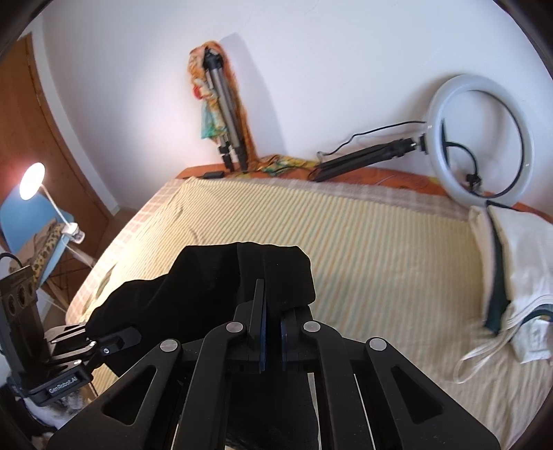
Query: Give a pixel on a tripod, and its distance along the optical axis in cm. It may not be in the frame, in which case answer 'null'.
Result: column 225, row 114, 40.3 cm
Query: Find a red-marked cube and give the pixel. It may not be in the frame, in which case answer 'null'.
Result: null
